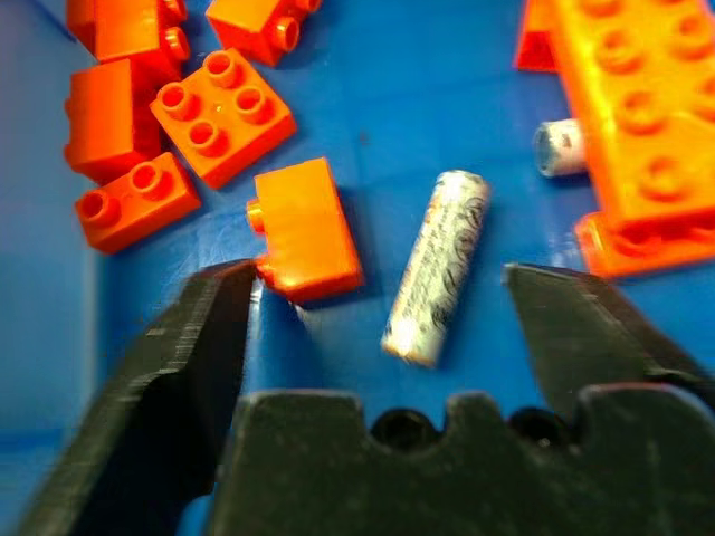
the battery at (x=437, y=265) camera depth: 103 millimetres
the point at (x=645, y=106) camera range: 91 millimetres
the point at (x=74, y=25)–the point at (x=241, y=269) distance: 97 millimetres
point-to-point distance the point at (x=580, y=327)–the battery at (x=437, y=265): 36 millimetres
